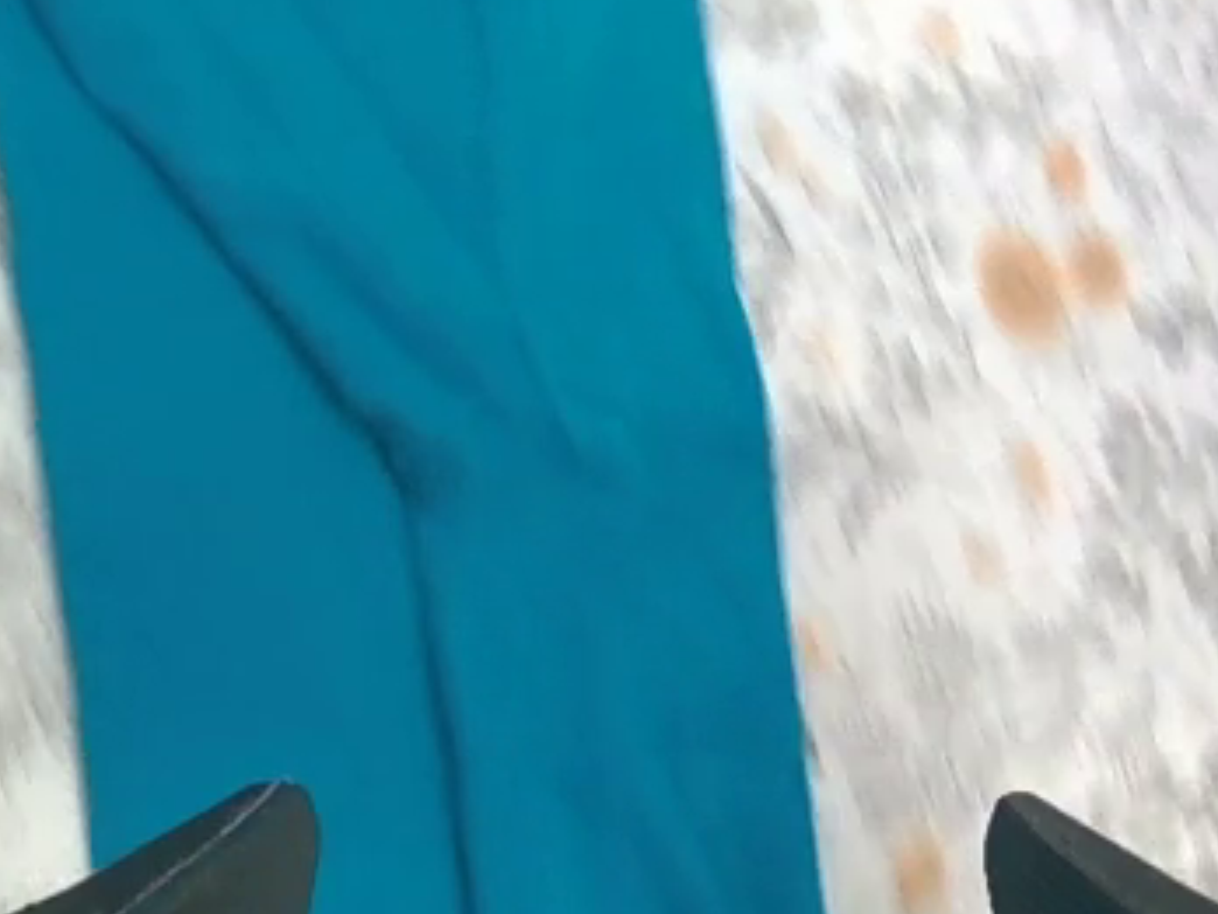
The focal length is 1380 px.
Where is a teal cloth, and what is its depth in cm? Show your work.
Location: (404, 400)
Edge pixels: (83, 688), (777, 593)
Size in pixels = √((777 − 83)² + (688 − 593)²) = 700 px
Physical size ≈ 19.6 cm
Depth = focal length × physical size ÷ size in pixels = 1380 × 19.6 ÷ 700 = 38.6 cm
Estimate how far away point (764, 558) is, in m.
0.41
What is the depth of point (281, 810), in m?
0.14
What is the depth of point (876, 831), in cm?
42.7
